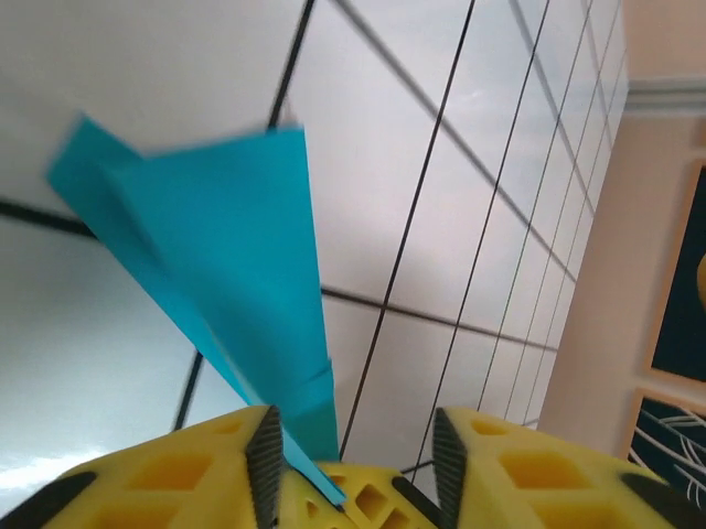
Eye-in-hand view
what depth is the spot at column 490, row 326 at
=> Looking through the camera, the spot at column 490, row 326 is about 35.6 centimetres away.
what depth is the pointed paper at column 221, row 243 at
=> Looking through the camera, the pointed paper at column 221, row 243 is about 13.4 centimetres away.
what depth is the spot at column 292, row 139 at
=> Looking through the camera, the spot at column 292, row 139 is about 14.5 centimetres away.
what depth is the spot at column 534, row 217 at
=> Looking through the camera, the spot at column 534, row 217 is about 38.9 centimetres away.
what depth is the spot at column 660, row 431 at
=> Looking through the camera, the spot at column 660, row 431 is about 59.4 centimetres away.
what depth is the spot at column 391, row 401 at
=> Looking through the camera, the spot at column 391, row 401 is about 24.5 centimetres away.
